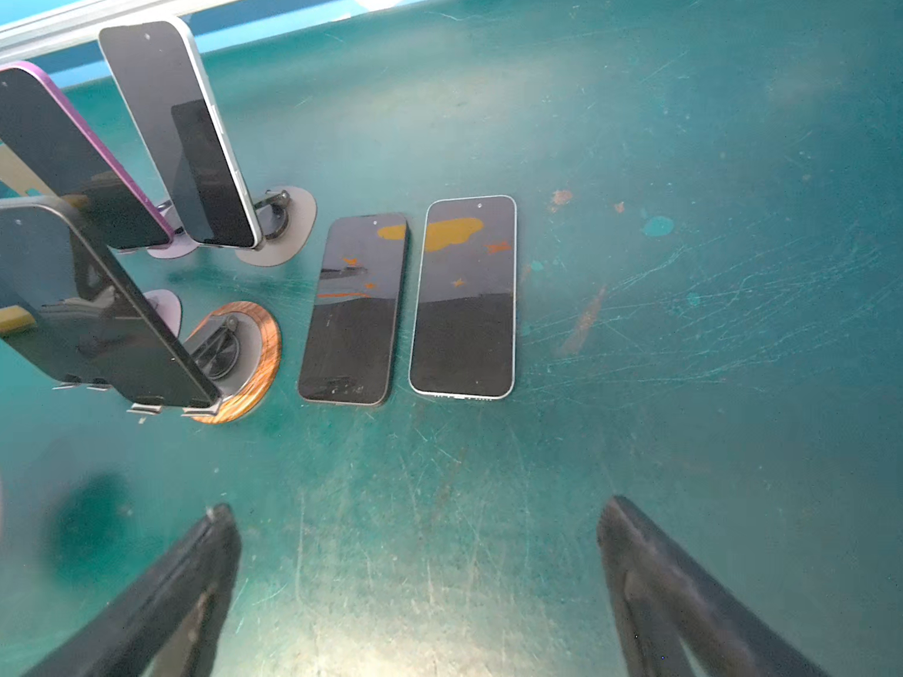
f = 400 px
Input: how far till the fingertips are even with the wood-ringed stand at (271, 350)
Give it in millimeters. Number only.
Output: 199
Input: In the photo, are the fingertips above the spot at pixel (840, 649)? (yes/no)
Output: Yes
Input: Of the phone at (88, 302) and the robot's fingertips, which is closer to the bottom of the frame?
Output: The robot's fingertips
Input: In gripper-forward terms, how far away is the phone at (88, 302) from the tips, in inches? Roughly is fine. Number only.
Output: 5
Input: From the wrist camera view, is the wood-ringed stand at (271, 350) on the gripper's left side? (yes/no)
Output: Yes
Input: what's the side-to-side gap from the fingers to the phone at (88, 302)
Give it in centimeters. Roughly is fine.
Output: 17 left
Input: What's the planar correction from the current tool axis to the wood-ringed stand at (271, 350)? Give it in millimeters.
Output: 107 left, 88 down
